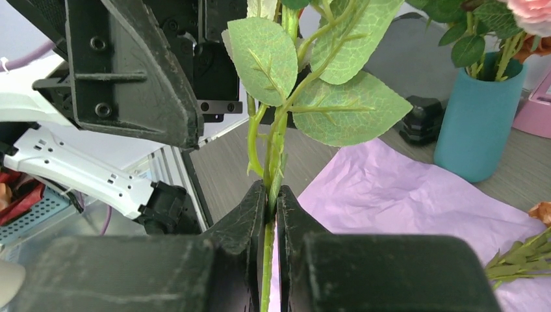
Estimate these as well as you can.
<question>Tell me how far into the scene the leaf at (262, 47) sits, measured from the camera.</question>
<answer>around 10.9 cm</answer>
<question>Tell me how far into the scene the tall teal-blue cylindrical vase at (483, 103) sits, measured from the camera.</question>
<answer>around 37.5 cm</answer>
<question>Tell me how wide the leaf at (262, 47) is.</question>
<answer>around 2.5 cm</answer>
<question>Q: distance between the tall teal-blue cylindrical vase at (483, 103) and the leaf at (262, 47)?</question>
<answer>around 39.0 cm</answer>
